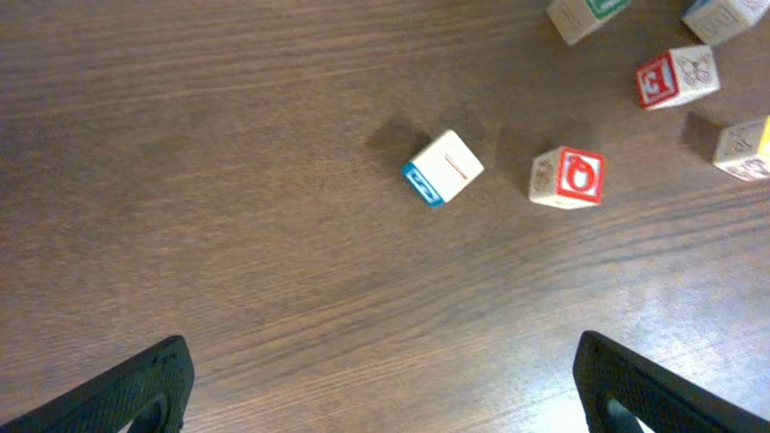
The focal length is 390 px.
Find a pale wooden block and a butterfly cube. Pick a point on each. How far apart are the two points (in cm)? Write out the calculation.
Pale wooden block: pixel (741, 155), depth ≈ 26.2 cm
Butterfly cube: pixel (677, 78), depth ≈ 24.5 cm
Gap across the image ≈ 7.2 cm
Depth gap = 26.2 - 24.5 = 1.7 cm
Straight-line distance = √(gap across the image² + depth gap²) = √(7.2² + 1.7²) = 7.4 cm
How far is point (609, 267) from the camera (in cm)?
26.1
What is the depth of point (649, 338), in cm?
26.1
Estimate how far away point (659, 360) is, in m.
0.26
